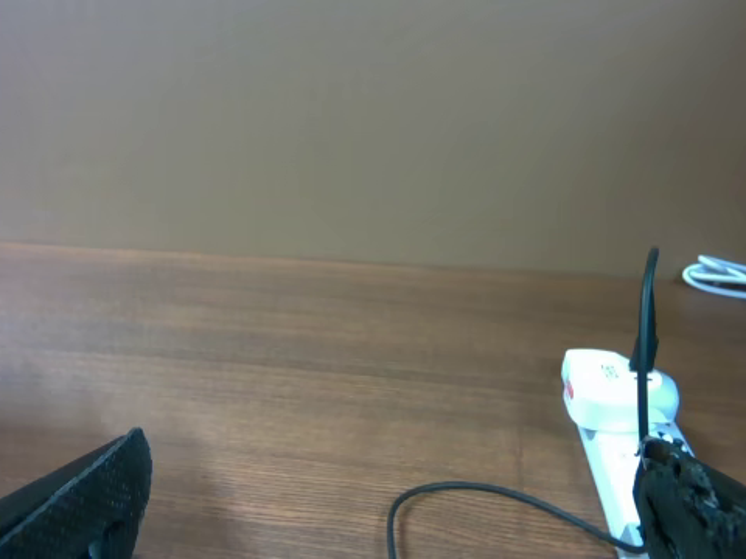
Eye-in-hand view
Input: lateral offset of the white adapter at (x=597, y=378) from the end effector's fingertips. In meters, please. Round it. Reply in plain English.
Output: Seen from the wrist camera, the white adapter at (x=597, y=378) is offset from the fingertips by 0.14 meters to the right.
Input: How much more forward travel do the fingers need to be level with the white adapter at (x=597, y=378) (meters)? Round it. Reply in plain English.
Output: The white adapter at (x=597, y=378) lies ahead of the gripper tips, along the gripper axis, by 0.21 meters.
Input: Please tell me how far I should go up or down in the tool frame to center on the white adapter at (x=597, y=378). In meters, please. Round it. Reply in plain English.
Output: The TCP, moving up or down in the tool frame to center on the white adapter at (x=597, y=378), needs to go 0.13 meters down.
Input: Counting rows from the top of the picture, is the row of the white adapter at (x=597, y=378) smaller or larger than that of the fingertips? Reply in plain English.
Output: The row number is smaller for the white adapter at (x=597, y=378).
